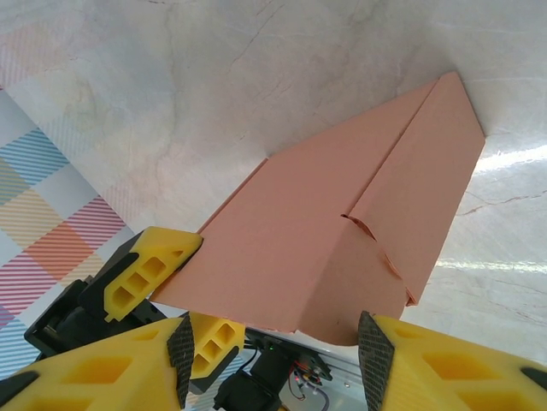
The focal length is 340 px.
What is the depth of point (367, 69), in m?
0.178
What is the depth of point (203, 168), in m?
0.352
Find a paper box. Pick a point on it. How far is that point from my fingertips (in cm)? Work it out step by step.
Where the fingertips would meet: at (274, 333), depth ≈ 9.3 cm
Paper box: at (333, 231), depth ≈ 10.7 cm
Ahead = object depth − fingertip depth = 10.7 − 9.3 = 1.4 cm
Right of the fingertips ≈ 1.9 cm
Down from the fingertips ≈ -2.7 cm
Distance = √(ahead² + right² + down²) = √(1.4² + 1.9² + (-2.7)²) = 3.6 cm
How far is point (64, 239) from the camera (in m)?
0.679
